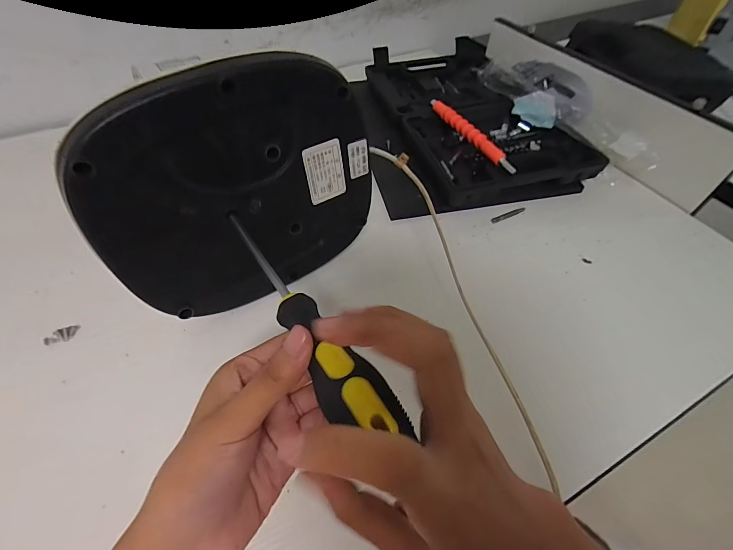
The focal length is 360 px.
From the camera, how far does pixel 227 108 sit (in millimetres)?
237

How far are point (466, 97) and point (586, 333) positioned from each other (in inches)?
16.18

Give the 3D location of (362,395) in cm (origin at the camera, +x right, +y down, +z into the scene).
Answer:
(-0.2, 4.9, 14.7)

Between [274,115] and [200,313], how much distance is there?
0.172 m

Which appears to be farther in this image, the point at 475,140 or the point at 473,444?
the point at 475,140

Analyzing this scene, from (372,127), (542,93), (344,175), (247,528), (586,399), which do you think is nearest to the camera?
(247,528)

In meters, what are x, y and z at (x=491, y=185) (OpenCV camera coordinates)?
(0.141, -0.101, 0.405)

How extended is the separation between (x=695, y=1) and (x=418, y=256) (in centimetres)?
72.8

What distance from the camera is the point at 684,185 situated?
417 millimetres

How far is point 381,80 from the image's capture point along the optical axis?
553 millimetres

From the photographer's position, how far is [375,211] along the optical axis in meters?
0.424

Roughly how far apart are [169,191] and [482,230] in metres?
0.314

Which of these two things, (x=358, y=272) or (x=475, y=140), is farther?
(x=475, y=140)

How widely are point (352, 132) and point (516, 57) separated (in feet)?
1.257

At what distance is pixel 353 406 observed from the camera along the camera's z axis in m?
0.145

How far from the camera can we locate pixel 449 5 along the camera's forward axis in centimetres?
68.5

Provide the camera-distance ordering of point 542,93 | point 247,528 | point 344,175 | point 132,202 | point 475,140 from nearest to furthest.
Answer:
1. point 247,528
2. point 132,202
3. point 344,175
4. point 475,140
5. point 542,93

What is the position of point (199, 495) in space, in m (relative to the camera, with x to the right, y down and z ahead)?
(-0.071, 0.094, 0.153)

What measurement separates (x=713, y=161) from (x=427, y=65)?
417 mm

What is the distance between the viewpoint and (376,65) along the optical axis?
1.928 ft

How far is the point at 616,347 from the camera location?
34.2 cm

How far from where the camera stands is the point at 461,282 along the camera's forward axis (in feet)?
1.265

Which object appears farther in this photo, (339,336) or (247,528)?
(247,528)
